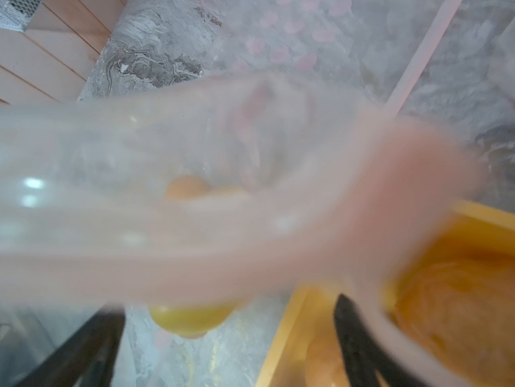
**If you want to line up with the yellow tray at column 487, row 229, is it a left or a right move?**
right

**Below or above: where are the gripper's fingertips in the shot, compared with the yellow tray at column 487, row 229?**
below

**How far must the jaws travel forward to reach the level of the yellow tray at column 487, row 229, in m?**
0.044m

